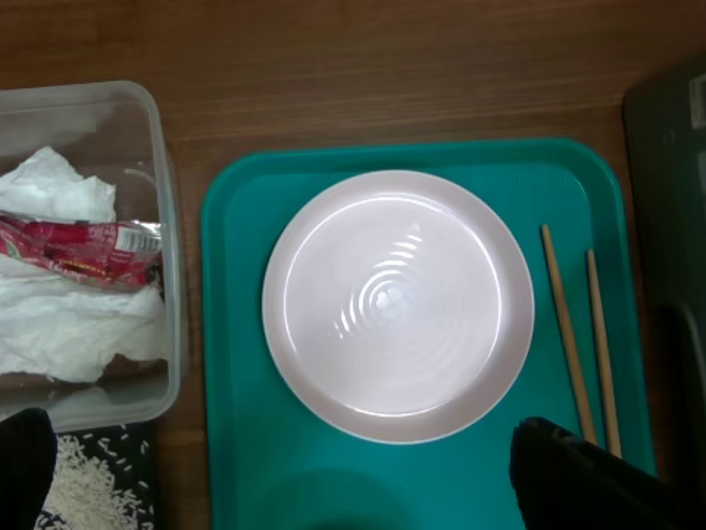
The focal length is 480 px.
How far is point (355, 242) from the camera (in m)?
0.349
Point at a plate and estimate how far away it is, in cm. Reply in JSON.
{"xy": [399, 304], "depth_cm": 34.7}
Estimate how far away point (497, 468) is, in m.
0.339
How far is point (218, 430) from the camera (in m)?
0.334
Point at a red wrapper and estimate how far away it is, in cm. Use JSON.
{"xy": [102, 255], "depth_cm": 31.9}
